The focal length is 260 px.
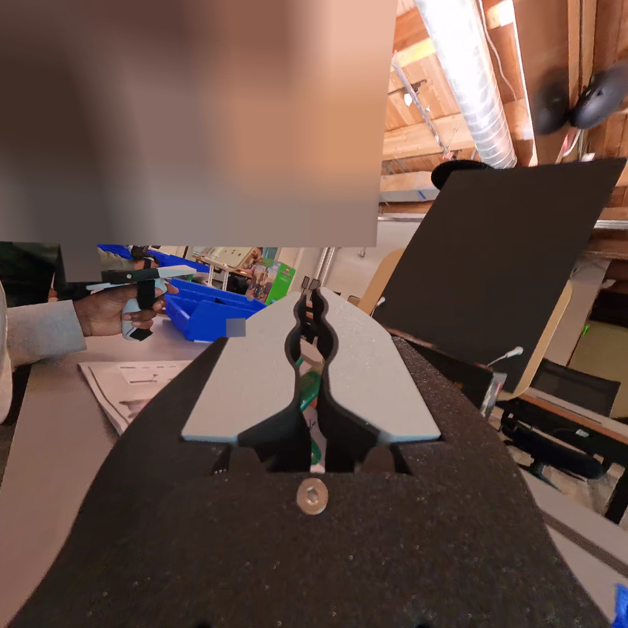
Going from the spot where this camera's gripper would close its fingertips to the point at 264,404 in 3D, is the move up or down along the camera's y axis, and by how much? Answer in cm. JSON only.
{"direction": "down", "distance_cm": 3.5}

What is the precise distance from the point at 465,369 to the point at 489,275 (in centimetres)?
23.5

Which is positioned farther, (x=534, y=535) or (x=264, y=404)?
(x=264, y=404)

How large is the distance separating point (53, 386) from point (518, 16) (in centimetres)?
215.5

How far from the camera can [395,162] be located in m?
4.39

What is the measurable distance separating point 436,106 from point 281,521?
13.920ft

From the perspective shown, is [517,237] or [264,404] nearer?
[264,404]

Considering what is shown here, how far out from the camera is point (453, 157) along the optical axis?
11.717 feet

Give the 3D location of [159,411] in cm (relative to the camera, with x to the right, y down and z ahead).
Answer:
(-4.0, 2.5, 6.8)

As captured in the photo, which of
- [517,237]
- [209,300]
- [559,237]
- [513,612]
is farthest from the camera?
[209,300]

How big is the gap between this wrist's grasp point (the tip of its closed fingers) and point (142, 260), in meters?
1.07

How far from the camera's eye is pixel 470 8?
1528 millimetres

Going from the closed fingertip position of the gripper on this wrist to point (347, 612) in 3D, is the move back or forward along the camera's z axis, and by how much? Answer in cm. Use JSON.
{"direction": "back", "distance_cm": 10.6}

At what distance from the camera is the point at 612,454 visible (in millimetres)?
1214

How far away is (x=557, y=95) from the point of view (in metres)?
1.88

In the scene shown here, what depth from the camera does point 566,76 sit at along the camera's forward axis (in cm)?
186.3

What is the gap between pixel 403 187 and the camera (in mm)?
3691

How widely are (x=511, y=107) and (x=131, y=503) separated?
3.80 m

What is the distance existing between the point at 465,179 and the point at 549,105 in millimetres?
2137

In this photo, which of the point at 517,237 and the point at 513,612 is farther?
the point at 517,237

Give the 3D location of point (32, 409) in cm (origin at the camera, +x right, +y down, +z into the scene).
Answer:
(-28.8, 9.8, 26.9)

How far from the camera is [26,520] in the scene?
177 mm

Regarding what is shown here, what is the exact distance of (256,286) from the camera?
1.25 meters

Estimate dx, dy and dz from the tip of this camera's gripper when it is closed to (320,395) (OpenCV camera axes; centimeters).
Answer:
(0.3, 3.5, -6.4)

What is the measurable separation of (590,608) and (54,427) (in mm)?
374

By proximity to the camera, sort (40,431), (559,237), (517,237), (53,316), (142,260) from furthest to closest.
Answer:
(142,260) → (517,237) → (559,237) → (53,316) → (40,431)

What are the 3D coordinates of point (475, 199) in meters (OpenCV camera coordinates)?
(0.341, -0.243, 0.557)
